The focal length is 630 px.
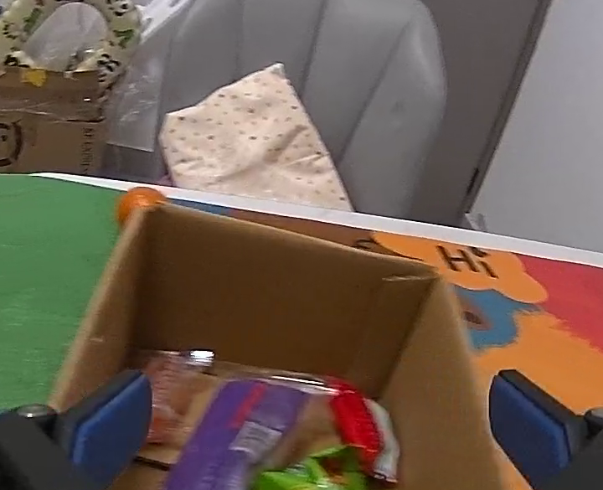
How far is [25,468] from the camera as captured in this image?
78 millimetres

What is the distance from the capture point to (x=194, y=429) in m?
0.270

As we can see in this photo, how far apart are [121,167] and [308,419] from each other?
70.06 inches

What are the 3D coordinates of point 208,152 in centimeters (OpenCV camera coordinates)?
(-14.5, -14.5, 96.4)

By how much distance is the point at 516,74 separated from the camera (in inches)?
77.68

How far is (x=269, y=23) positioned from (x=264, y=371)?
2.648ft

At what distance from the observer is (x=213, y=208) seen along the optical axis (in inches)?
20.49

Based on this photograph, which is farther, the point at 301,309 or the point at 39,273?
the point at 39,273

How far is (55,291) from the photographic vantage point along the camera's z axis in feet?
1.229

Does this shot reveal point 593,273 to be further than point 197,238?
Yes

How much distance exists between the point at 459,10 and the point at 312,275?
1794 mm

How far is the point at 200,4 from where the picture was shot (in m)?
0.950

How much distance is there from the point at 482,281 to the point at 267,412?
0.307 metres

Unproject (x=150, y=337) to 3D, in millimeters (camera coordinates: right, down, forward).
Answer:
(-81, 50, 326)

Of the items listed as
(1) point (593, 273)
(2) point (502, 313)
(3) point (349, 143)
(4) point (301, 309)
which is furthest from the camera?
(3) point (349, 143)

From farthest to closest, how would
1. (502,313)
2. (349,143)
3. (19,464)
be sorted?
(349,143)
(502,313)
(19,464)

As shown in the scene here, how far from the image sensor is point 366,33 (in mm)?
1022

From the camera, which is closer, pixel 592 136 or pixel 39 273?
pixel 39 273

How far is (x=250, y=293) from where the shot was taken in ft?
1.030

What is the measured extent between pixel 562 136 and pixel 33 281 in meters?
1.672

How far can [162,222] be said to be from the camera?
0.296 meters

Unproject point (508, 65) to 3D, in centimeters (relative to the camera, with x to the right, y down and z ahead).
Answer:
(69.5, -60.3, 196.5)

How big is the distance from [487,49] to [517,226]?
59.2cm
